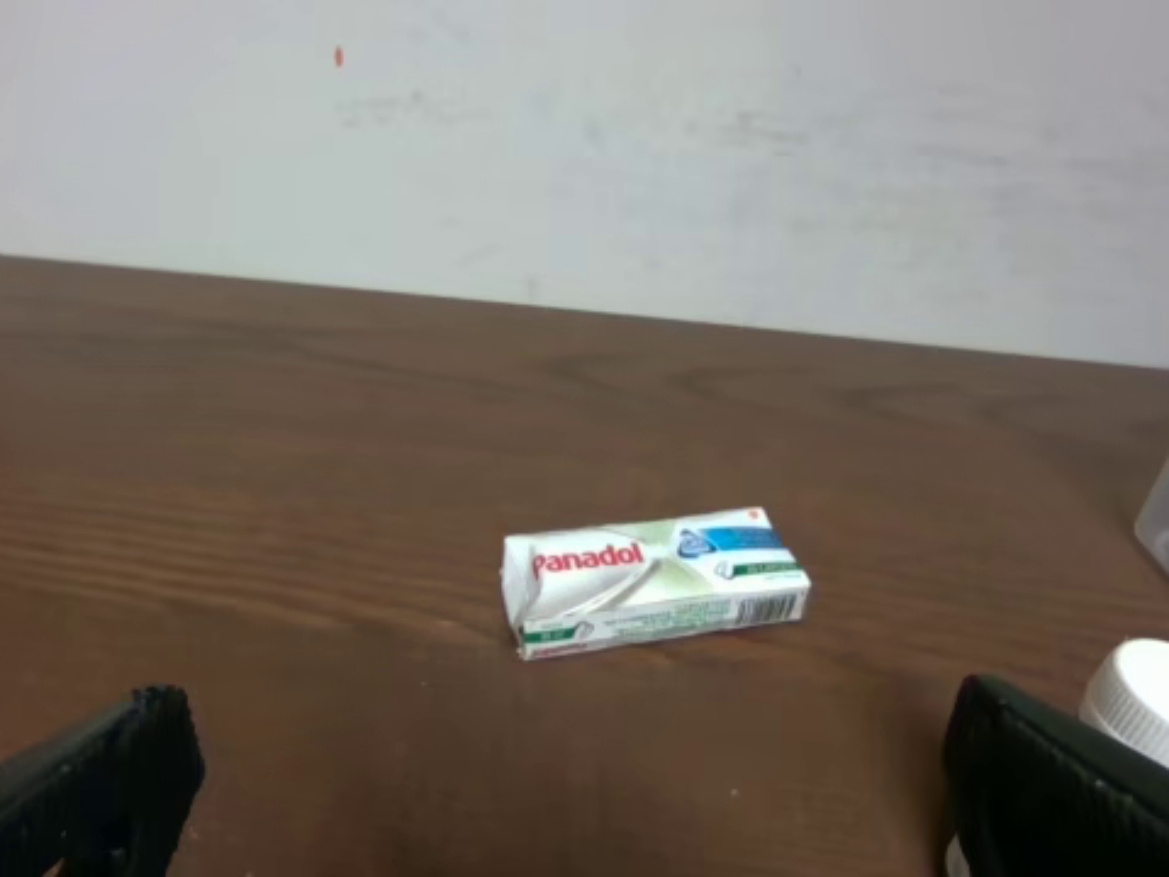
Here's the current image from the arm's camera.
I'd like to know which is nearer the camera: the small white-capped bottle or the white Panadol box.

The small white-capped bottle.

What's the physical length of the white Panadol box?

12.5 centimeters.

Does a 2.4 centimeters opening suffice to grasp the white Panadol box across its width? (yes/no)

No.

